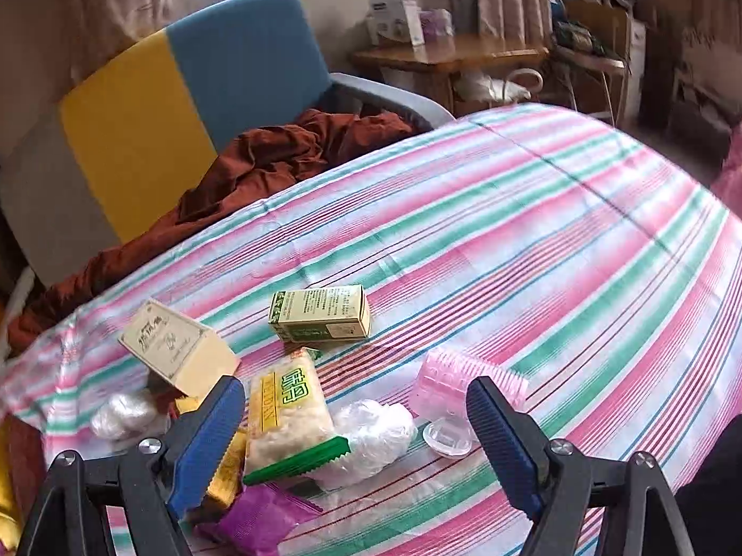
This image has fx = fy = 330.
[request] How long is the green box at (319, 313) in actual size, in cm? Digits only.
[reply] 7.5
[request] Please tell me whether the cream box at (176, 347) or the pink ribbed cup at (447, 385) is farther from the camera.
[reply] cream box
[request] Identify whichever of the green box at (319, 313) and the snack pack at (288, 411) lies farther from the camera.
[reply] green box
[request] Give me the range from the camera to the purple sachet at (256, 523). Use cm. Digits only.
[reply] 14.1
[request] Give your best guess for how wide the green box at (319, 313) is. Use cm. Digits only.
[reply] 4.1
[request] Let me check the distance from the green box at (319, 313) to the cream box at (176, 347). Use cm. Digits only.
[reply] 11.2
